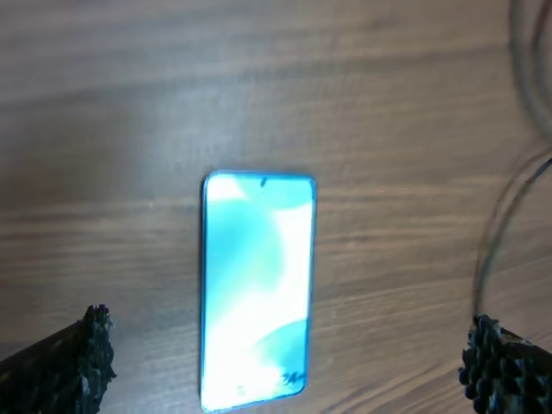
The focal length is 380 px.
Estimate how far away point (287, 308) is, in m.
0.263
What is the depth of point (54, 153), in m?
0.205
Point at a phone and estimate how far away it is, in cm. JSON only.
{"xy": [257, 204], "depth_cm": 24.6}
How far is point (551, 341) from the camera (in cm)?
40.1
